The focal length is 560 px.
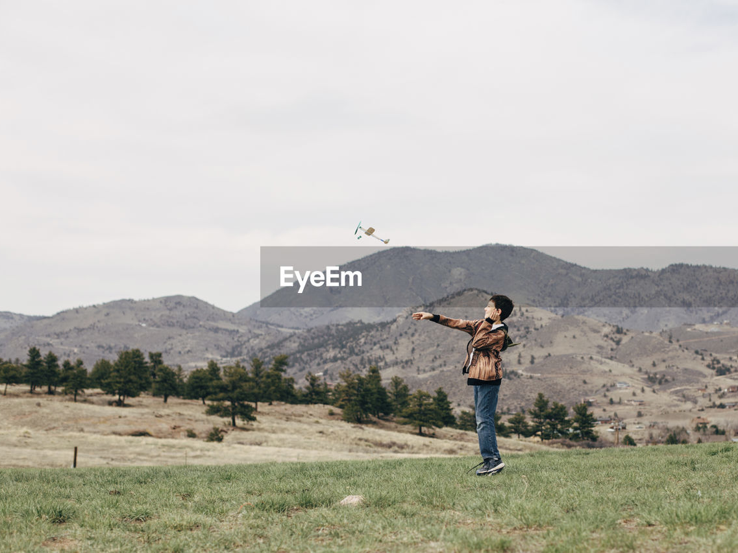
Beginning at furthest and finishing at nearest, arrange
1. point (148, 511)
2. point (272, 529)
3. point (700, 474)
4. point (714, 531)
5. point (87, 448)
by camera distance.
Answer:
point (87, 448)
point (700, 474)
point (148, 511)
point (272, 529)
point (714, 531)

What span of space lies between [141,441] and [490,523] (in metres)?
62.2

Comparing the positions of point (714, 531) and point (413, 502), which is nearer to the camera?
point (714, 531)

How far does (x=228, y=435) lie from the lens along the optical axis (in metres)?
78.4

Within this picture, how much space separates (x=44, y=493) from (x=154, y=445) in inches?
2126

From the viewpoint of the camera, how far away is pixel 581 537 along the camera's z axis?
214 inches

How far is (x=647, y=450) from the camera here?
14848 mm

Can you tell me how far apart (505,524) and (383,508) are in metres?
1.88

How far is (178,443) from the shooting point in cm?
6161

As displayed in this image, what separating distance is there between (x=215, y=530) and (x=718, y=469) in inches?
336

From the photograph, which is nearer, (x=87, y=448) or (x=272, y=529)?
(x=272, y=529)

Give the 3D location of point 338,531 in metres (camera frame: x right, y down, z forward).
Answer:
(-0.34, 2.89, 6.35)

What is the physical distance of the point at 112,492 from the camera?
31.9 ft

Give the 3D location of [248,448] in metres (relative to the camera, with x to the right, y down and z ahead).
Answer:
(-13.05, 18.77, 61.20)

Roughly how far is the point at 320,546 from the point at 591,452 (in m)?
12.8

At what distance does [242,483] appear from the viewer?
390 inches

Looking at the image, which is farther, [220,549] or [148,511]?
[148,511]

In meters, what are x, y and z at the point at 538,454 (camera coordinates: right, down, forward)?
(4.97, 5.23, 16.30)

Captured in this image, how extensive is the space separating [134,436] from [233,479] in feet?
220

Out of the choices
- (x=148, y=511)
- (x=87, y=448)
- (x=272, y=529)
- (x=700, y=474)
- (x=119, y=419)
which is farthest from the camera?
(x=119, y=419)

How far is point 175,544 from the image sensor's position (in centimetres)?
603

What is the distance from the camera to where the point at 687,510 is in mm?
5951

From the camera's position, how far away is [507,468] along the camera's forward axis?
1096 centimetres
